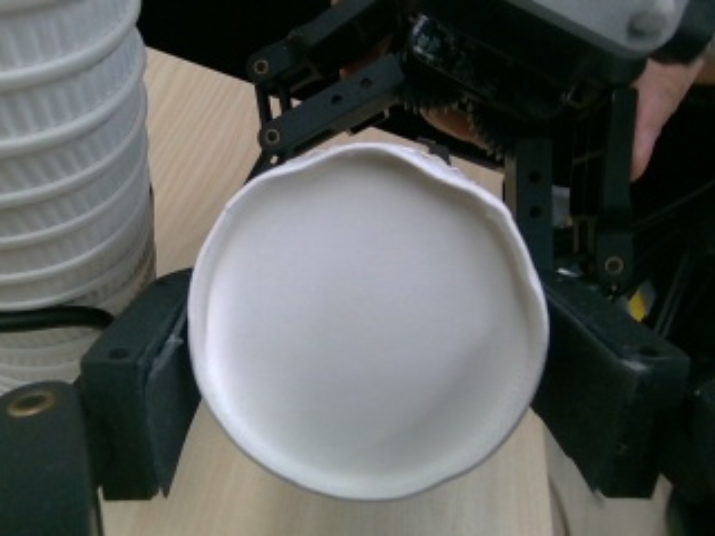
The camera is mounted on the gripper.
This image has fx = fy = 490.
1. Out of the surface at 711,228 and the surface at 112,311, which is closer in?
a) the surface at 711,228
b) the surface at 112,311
b
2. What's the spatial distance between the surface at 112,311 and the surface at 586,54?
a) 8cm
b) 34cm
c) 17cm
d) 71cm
c
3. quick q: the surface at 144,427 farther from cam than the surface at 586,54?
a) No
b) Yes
a
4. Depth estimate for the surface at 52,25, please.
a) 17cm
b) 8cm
b
